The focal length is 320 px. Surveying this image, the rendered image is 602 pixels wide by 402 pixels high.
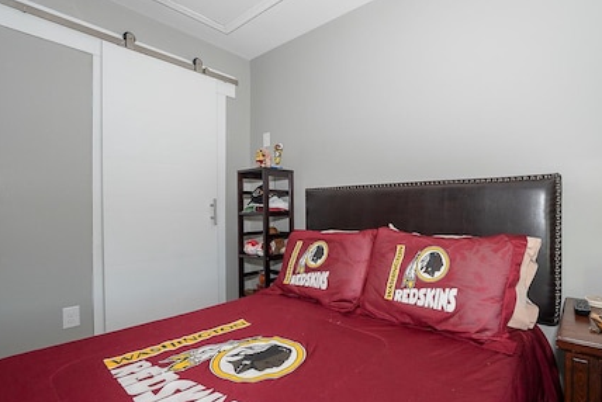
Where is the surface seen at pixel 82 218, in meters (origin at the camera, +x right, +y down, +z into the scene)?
(-1.46, 0.14, 2.47)

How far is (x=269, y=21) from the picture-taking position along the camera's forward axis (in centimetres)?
264

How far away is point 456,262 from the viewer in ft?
4.03

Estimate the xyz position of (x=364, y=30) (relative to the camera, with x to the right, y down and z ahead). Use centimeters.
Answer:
(49, -122, 229)

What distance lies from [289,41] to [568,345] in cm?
291

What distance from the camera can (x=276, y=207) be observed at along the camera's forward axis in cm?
278

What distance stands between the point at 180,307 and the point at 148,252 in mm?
548

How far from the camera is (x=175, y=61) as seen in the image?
2.87 metres

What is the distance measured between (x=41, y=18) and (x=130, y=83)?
0.54 metres

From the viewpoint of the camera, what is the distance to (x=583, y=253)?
1.28 meters

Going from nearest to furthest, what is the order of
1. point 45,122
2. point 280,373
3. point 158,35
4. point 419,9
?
point 280,373 < point 419,9 < point 45,122 < point 158,35

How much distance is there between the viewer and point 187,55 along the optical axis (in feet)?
9.73

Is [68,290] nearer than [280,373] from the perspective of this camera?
No

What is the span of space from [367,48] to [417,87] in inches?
21.2

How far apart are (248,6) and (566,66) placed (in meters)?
2.11

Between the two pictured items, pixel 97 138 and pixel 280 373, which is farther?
pixel 97 138

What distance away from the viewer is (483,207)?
1.49m

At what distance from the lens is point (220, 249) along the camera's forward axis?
3.12 metres

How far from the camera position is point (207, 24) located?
2.78 m

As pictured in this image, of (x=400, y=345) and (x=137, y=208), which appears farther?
(x=137, y=208)

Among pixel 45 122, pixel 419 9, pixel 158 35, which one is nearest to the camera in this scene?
pixel 419 9

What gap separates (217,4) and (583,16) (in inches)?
89.9

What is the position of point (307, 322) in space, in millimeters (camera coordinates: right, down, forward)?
(45, 557, 1432)
